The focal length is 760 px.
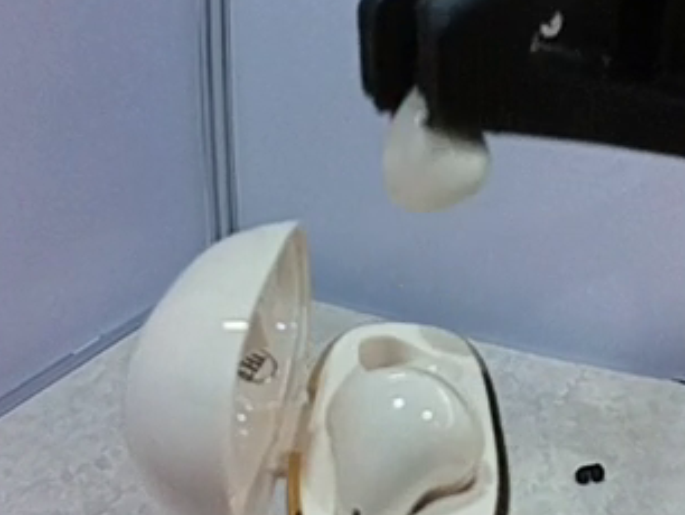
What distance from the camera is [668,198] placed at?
2.563 ft

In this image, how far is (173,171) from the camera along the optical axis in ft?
3.21

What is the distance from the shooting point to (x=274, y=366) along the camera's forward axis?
0.269 ft

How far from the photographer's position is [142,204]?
3.066 feet

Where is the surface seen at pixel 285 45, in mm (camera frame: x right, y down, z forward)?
(-74, -268, 941)

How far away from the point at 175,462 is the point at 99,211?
2.763ft

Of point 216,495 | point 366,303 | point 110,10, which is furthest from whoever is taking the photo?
point 366,303

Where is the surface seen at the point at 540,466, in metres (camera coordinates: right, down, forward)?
(0.180, 0.197, 0.675)

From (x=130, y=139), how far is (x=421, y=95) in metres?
0.85

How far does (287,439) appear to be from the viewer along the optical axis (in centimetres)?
7.8

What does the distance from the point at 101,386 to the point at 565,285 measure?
54.0 cm

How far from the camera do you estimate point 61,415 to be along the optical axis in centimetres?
74.3

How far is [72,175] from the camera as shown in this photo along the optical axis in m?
0.82

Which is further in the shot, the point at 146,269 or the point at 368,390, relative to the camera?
the point at 146,269

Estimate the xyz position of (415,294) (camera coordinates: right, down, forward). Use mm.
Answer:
(94, 48, 983)

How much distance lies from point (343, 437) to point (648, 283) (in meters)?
0.83

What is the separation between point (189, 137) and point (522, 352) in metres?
0.51

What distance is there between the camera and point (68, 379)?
0.80 metres

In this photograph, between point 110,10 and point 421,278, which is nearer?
point 110,10

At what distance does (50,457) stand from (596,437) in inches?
20.72

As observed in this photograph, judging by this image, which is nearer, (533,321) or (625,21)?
(625,21)

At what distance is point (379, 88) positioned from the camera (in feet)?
0.31

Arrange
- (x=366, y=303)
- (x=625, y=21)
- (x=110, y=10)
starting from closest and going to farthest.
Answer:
1. (x=625, y=21)
2. (x=110, y=10)
3. (x=366, y=303)
